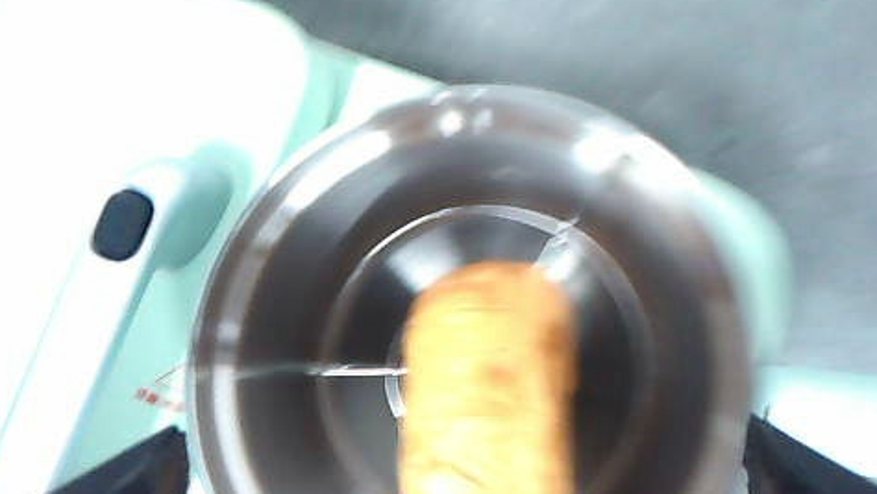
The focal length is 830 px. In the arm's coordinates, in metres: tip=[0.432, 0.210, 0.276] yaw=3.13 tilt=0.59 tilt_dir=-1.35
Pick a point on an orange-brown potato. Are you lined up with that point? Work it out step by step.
Orange-brown potato: at (487, 417)
Going straight down, the gripper lands at: (520, 438)
Gap right in the picture ≈ -0.009 m
Gap up in the picture ≈ 0.006 m
Picture right, in the arm's axes = (cos(yaw), sin(yaw)) = (cos(3.13), sin(3.13)) = (-1.000, 0.012)
Picture up, in the arm's axes = (-sin(yaw), cos(yaw)) = (-0.012, -1.000)
Move = gap right · picture right + gap up · picture up = -0.009 · (-1.000, 0.012) + 0.006 · (-0.012, -1.000) = (0.009, -0.006) m
Goal = tip + move = (0.432, 0.210) + (0.009, -0.006) = (0.441, 0.204) m
Length of the move = √(0.009² + (-0.006)²) = 0.011 m
Lined up (within 0.02 m)? 0.011 < 0.02, so yes
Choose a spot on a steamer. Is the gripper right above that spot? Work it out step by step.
Steamer: at (470, 367)
Going straight down, the gripper lands at: (520, 438)
Gap right in the picture ≈ -0.013 m
Gap up in the picture ≈ 0.019 m
Picture right, in the arm's axes = (cos(yaw), sin(yaw)) = (cos(3.13), sin(3.13)) = (-1.000, 0.012)
Picture up, in the arm's axes = (-sin(yaw), cos(yaw)) = (-0.012, -1.000)
Move = gap right · picture right + gap up · picture up = -0.013 · (-1.000, 0.012) + 0.019 · (-0.012, -1.000) = (0.013, -0.019) m
Goal = tip + move = (0.432, 0.210) + (0.013, -0.019) = (0.445, 0.191) m
Length of the move = √(0.013² + (-0.019)²) = 0.023 m
Lined up (within 0.02 m)? 0.023 ≥ 0.02, so no
